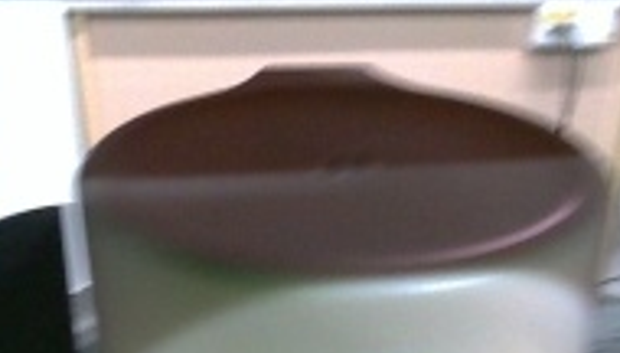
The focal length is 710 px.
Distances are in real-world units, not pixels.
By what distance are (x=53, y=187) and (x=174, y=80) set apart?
33.5 cm

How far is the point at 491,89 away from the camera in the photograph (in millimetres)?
1477

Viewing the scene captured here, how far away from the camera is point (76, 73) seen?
1352 mm

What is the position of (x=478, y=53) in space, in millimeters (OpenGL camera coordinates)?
(338, 247, -1449)

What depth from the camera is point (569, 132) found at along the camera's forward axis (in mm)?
1532

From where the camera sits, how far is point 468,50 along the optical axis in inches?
56.86

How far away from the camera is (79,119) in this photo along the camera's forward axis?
4.537ft

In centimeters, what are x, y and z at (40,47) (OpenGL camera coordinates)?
(-50.8, 24.3, -132.6)

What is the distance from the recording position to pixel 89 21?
4.351 ft

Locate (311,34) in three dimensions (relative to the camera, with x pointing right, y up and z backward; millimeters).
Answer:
(2, 275, -1388)

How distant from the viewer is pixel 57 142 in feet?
4.568

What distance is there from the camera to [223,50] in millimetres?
1375

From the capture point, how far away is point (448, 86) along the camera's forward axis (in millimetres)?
1463
